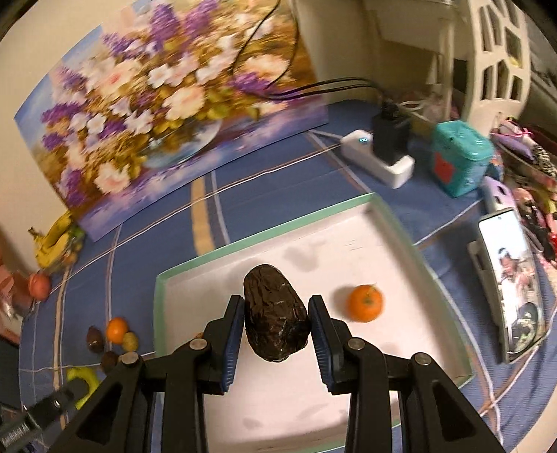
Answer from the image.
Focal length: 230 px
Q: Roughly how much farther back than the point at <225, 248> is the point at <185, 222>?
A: 8.1 cm
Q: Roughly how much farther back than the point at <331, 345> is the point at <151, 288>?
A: 21.3 cm
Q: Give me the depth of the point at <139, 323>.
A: 25.5 cm
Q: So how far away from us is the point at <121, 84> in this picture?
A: 26.8 cm
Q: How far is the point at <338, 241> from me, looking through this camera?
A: 26.0 cm
